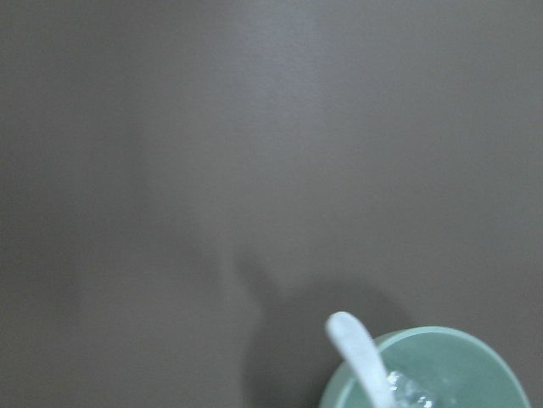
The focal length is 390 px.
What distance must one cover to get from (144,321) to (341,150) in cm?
17.3

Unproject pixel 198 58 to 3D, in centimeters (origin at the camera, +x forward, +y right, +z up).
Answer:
(26.8, -5.0, 10.0)

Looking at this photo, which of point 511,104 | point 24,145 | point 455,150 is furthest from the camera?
point 511,104

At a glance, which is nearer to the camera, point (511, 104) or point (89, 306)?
point (89, 306)

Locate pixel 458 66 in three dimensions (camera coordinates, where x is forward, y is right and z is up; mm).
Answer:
(334, 158, 118)

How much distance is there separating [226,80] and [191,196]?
86 mm

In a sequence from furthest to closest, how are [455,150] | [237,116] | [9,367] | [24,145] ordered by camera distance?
1. [455,150]
2. [237,116]
3. [24,145]
4. [9,367]

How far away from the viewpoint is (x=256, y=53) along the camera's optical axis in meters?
0.281

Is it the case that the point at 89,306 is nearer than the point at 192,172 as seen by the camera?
Yes

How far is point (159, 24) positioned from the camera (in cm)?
26.5

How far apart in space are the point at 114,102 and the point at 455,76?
26.9cm

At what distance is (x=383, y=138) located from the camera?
11.72 inches

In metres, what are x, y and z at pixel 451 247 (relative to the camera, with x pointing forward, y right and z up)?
(0.296, 0.135, -0.031)

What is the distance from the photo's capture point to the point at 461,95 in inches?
12.91

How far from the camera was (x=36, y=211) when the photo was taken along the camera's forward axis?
0.224 meters

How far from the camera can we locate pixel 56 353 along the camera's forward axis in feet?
0.698

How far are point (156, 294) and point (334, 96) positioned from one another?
0.186 meters

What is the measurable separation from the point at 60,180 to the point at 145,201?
0.160 feet

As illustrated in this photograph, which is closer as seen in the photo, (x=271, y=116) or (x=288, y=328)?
(x=288, y=328)

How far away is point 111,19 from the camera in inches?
10.08

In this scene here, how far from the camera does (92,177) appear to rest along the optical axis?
0.771ft

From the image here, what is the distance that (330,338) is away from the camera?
0.256 meters

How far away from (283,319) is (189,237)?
0.078m
